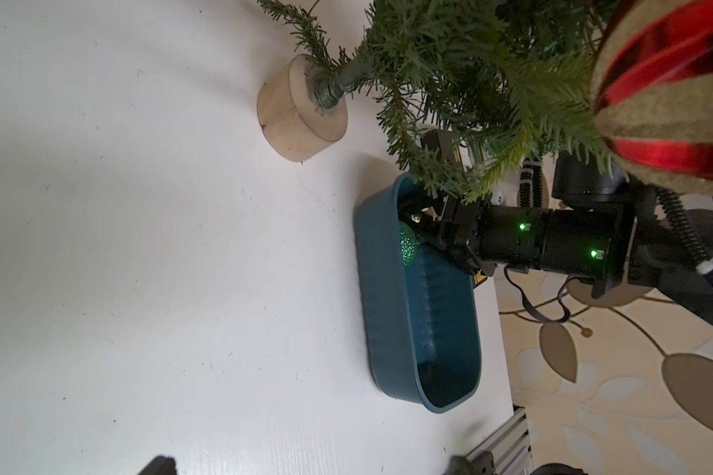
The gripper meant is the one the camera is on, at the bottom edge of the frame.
how far is the hand from the red-and-gold striped ball at (703, 76) at the finger tips
[1] 0.029 metres
[2] 0.064 metres
[3] 0.309 metres
[4] 0.141 metres
Answer: 4
